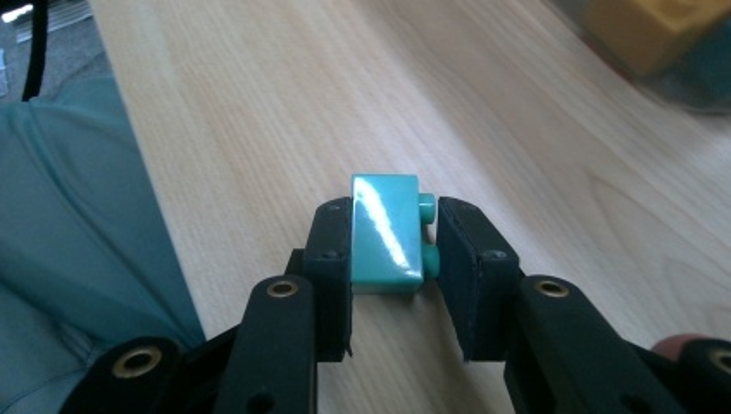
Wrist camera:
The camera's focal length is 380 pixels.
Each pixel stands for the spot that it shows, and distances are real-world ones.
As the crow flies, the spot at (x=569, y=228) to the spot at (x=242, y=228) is 10 cm.
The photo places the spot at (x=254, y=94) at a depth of 15 cm.
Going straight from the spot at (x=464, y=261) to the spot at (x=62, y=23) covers 121 cm.
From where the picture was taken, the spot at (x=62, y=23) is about 90 cm away.
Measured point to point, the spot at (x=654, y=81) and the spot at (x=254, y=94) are 14 cm apart.
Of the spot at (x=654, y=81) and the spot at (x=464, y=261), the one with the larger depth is the spot at (x=654, y=81).
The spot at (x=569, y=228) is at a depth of 11 cm.
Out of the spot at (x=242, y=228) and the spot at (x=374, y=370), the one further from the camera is the spot at (x=242, y=228).
